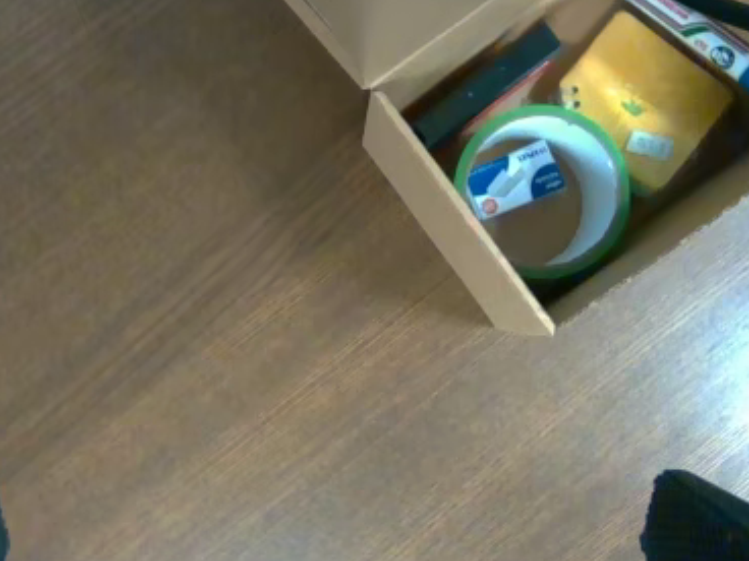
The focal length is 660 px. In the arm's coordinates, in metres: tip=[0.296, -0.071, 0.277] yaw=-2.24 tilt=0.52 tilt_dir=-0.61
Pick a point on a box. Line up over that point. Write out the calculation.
Box: pixel (465, 238)
Where the gripper would land: (350, 361)
Gap right in the image ~ 0.053 m
Gap up in the image ~ 0.062 m
Image right, in the arm's axes = (cos(yaw), sin(yaw)) = (cos(-2.24), sin(-2.24)) = (-0.620, -0.784)
Image up, in the arm's axes = (-sin(yaw), cos(yaw)) = (0.784, -0.620)
Move = gap right * image right + gap up * image up = 0.053 * (-0.620, -0.784) + 0.062 * (0.784, -0.620) = (0.016, -0.080) m
Target = tip + move = (0.296, -0.071) + (0.016, -0.080) = (0.312, -0.151) m
Distance to move = sqrt(0.016**2 + (-0.080)**2) = 0.082 m
Lined up before the move (within 0.02 m)? 0.082 >= 0.02, so no
